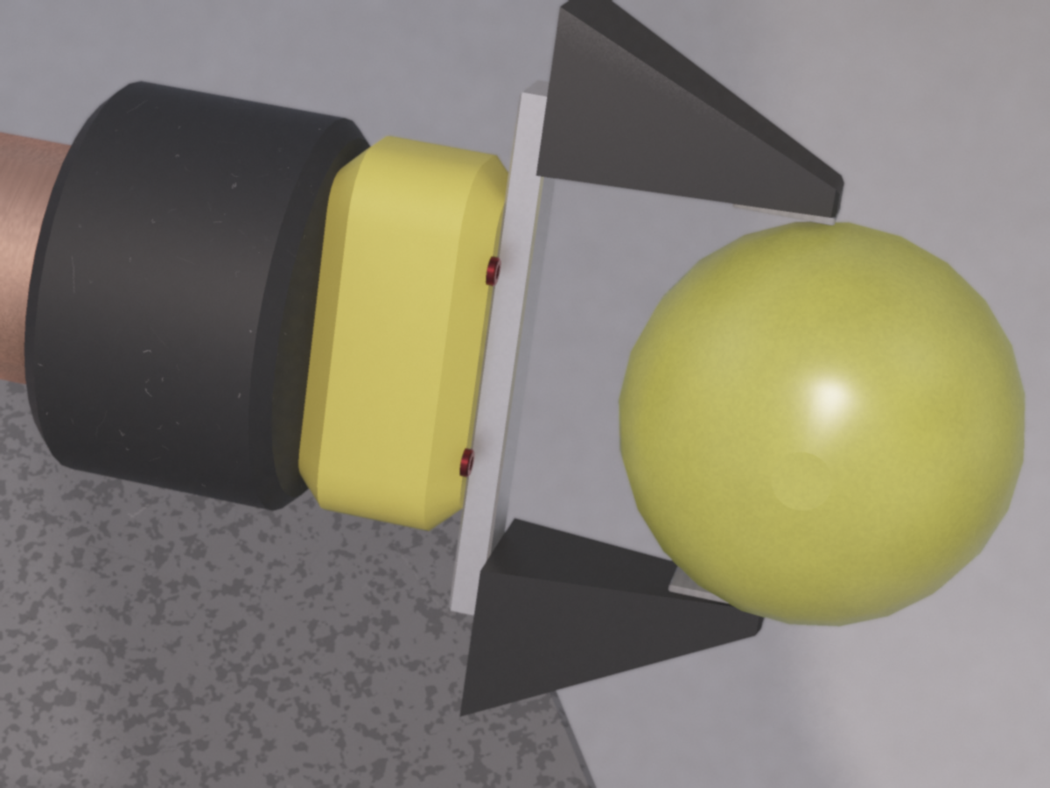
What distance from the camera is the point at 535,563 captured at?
1.410ft

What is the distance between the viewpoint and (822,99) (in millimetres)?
1849

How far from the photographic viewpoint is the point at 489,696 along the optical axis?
1.412 feet

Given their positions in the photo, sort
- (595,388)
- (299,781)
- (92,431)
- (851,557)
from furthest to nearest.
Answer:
1. (595,388)
2. (299,781)
3. (92,431)
4. (851,557)

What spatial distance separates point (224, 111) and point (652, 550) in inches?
48.45

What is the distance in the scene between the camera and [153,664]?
557 mm

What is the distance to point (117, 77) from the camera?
184.9 cm

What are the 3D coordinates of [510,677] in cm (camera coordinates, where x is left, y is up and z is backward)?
(0.2, -4.9, -42.9)

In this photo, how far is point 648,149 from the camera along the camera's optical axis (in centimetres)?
40.0

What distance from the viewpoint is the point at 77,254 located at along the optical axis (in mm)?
402

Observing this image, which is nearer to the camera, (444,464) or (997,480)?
(997,480)

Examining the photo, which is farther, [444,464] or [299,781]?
[299,781]

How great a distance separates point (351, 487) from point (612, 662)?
0.054 metres

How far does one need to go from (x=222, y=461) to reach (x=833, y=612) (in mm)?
103

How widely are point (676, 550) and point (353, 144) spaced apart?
0.293ft

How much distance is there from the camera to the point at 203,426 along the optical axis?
406mm

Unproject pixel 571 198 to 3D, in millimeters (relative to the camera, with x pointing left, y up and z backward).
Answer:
(-34, 142, -1793)

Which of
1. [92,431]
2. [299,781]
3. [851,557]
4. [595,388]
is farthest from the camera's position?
[595,388]

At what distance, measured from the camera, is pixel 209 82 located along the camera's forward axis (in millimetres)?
1848

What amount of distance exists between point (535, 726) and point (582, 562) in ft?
0.411

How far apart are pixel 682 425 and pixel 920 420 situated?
3.7 centimetres

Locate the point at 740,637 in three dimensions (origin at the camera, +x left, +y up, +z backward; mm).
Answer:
(-37, -42, -425)
